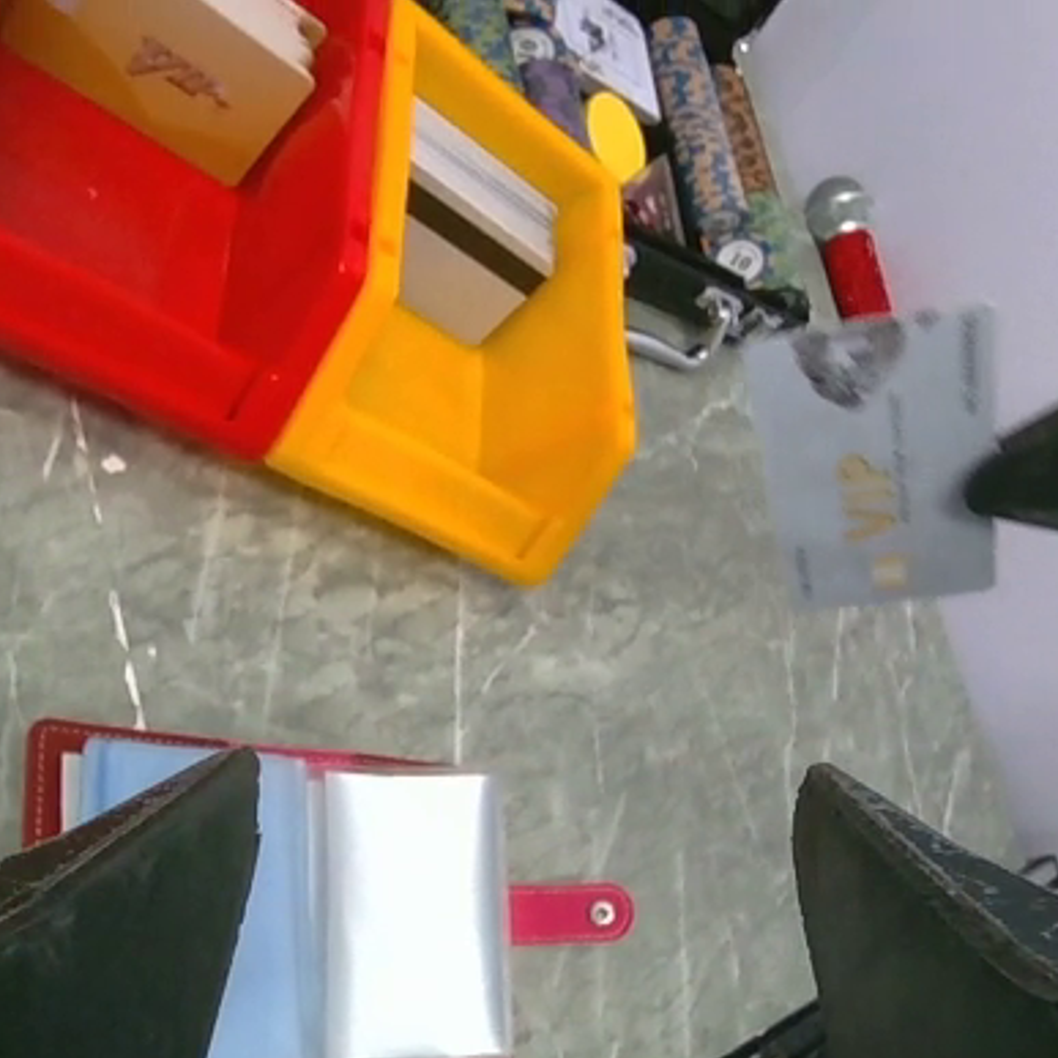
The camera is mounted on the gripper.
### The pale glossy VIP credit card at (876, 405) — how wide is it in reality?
51 millimetres

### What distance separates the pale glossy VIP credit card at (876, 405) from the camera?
240 millimetres

